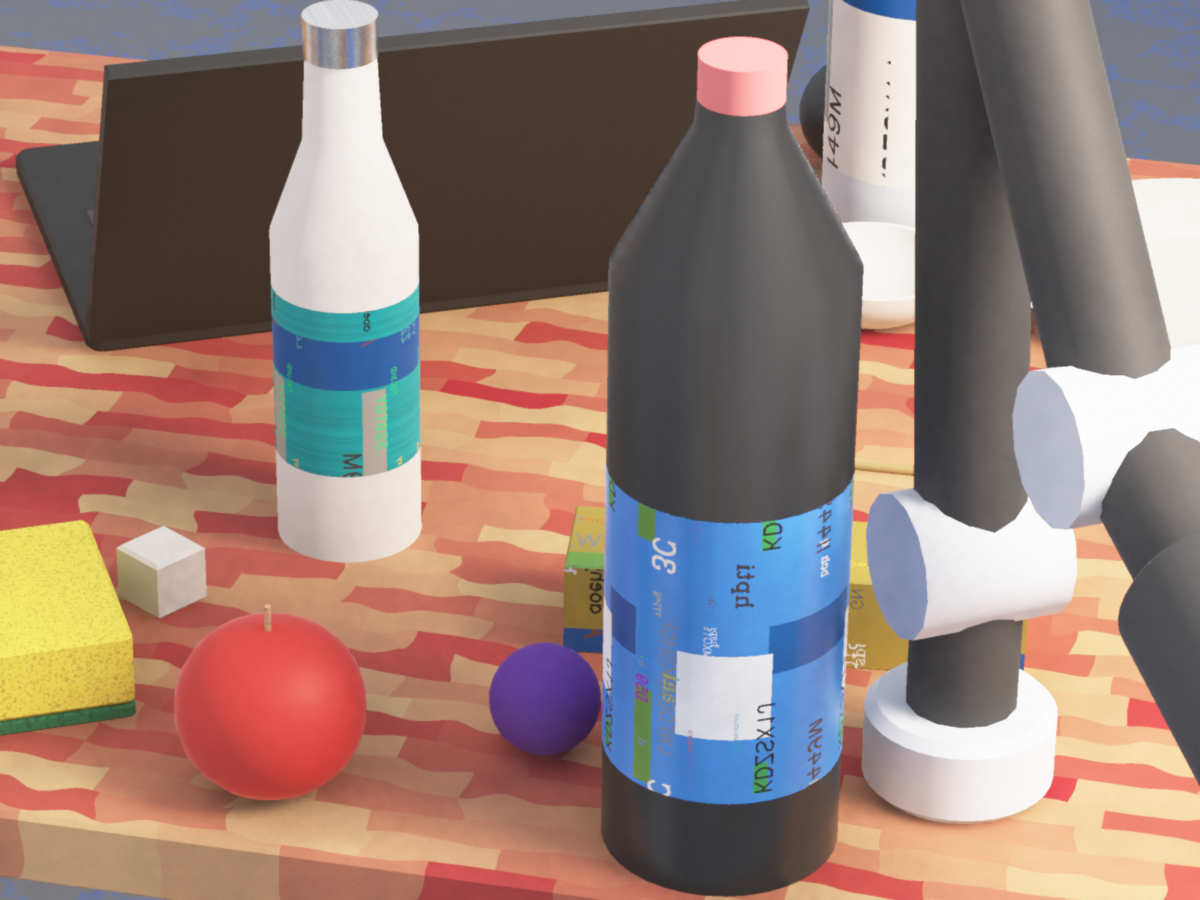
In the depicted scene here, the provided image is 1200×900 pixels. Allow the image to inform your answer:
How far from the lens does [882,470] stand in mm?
1773

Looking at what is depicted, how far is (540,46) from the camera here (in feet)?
5.773

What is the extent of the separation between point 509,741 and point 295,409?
19.2 centimetres

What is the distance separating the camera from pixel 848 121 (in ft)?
6.358

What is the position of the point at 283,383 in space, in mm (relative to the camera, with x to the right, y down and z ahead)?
(-129, -27, 1678)

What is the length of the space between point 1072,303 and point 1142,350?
0.092 ft

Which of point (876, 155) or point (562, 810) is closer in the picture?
point (562, 810)

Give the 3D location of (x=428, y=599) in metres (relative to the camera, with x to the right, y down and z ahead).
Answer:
(-0.070, 0.061, 1.677)

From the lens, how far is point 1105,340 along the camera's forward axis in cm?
137.9

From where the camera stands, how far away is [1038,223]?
4.551 ft

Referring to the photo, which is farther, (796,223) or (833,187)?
(833,187)

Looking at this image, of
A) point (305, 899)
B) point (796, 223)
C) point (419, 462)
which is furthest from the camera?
point (419, 462)

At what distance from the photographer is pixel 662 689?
145.9 cm

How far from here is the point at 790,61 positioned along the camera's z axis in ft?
5.949

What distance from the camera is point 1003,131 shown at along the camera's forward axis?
1.394m

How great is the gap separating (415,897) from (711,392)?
0.241 meters

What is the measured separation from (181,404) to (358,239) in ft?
0.711
